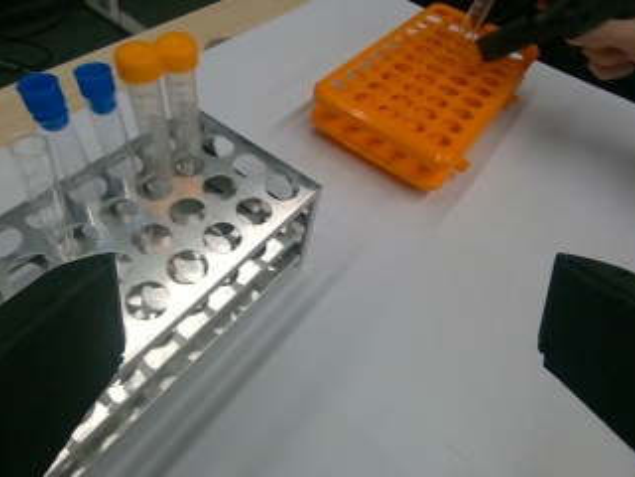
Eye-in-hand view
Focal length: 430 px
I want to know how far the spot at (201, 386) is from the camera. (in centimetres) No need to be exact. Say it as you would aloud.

Twenty-three centimetres

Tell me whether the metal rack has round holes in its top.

Yes, it does.

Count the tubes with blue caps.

There are two tubes with blue caps.

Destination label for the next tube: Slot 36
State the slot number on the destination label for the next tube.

The next tube should go in slot 36.

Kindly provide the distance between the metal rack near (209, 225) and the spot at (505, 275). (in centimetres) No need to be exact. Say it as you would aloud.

Twenty-two centimetres

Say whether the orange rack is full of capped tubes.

No, it isn't.

